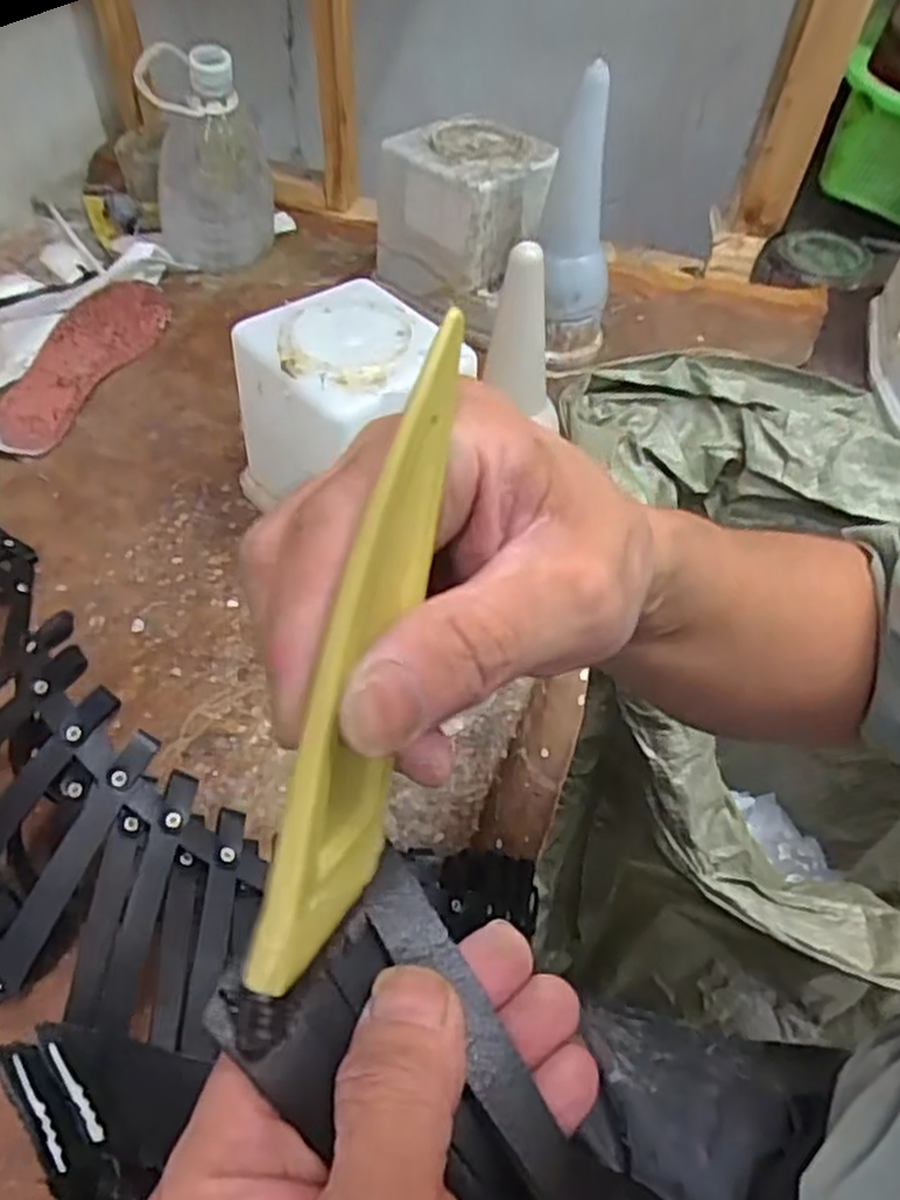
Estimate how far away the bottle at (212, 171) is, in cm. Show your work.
Endpoints: (173, 44), (215, 273)
Physical span ≈ 20.4 cm
Span in pixels = sqrt((215 - 173)^2 + (273 - 44)^2) = 233 px
Focal length ≈ 820 px
Distance from the camera = focal length * physical span / span in pixels = 820 * 20.4 / 233 = 71.8 cm
